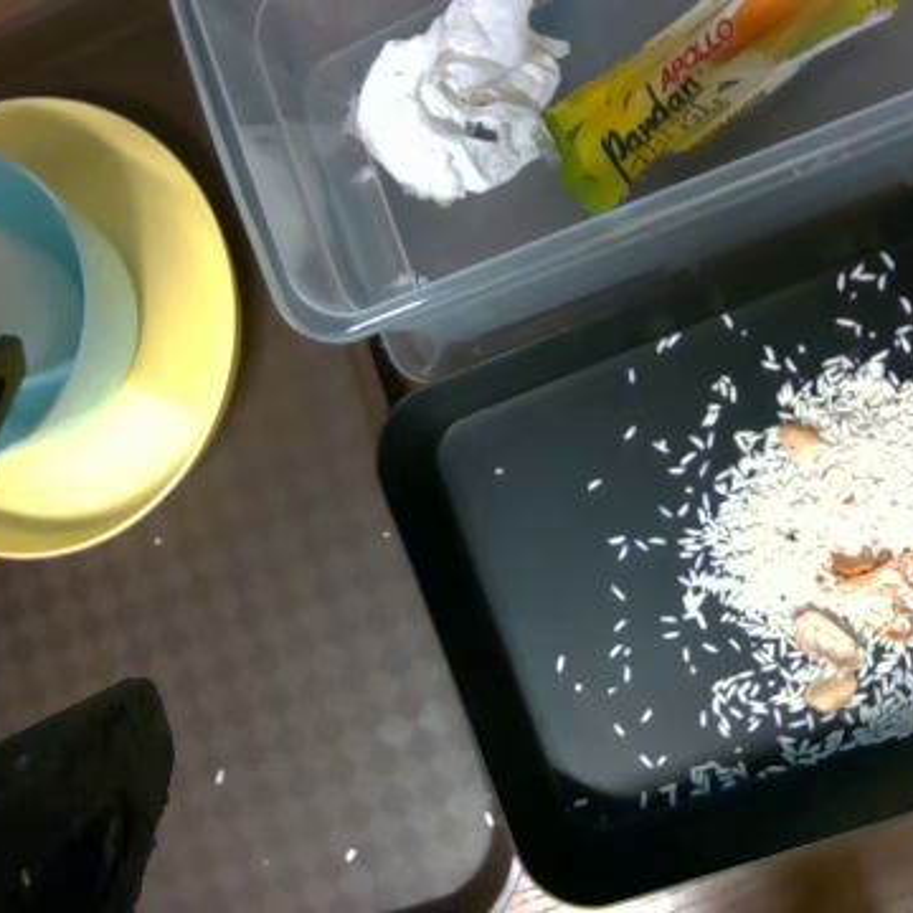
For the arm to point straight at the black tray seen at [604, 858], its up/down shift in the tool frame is 18.6 cm down.
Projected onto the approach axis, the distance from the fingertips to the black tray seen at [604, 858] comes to 13.7 cm.
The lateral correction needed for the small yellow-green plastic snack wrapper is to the right.
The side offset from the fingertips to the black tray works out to 1.3 cm right.
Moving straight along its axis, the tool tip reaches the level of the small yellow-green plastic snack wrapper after 25.1 cm.
